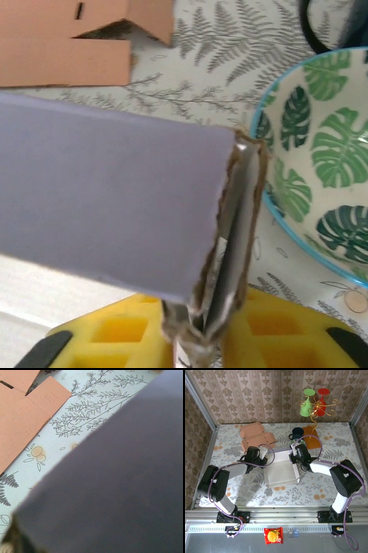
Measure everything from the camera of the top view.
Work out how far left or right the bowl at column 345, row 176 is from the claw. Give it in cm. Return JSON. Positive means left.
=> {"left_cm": -8.6}
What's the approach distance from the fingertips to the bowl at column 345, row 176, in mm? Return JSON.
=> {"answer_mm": 85}
